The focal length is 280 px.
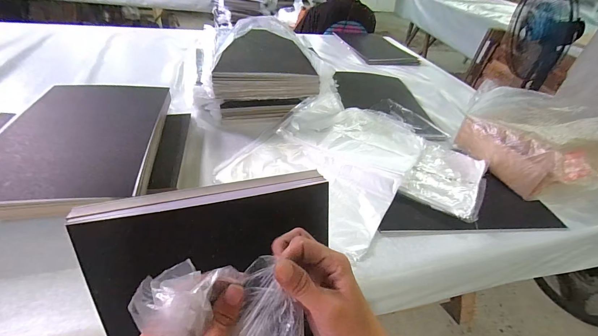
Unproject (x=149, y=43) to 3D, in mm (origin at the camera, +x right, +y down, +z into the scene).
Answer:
(-542, -451, 1033)

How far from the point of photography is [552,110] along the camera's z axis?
63.5 centimetres

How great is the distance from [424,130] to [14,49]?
1.192m

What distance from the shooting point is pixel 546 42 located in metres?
1.353

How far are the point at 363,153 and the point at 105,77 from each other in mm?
771

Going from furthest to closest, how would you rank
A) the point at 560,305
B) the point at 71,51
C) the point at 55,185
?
1. the point at 560,305
2. the point at 71,51
3. the point at 55,185

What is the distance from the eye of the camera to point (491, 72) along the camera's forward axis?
6.966ft

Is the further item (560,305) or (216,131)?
(560,305)

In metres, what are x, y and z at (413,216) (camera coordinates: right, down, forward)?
(0.208, 0.088, 0.517)

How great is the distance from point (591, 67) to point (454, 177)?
104.4 cm

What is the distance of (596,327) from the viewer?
48.40 inches

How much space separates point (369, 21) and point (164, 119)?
1249mm

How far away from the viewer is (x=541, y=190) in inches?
22.14

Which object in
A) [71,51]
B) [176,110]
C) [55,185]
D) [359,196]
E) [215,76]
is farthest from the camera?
[71,51]

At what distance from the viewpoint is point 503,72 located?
2.025 metres

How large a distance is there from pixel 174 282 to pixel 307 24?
1.507 metres

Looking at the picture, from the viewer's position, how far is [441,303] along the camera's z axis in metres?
1.200

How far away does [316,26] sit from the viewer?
1.446m

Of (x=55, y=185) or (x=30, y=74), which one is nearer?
(x=55, y=185)

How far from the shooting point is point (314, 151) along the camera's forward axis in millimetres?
632

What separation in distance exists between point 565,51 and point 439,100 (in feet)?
2.884

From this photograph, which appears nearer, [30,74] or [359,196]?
[359,196]

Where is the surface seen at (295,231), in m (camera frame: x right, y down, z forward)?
(-0.004, 0.059, 0.267)
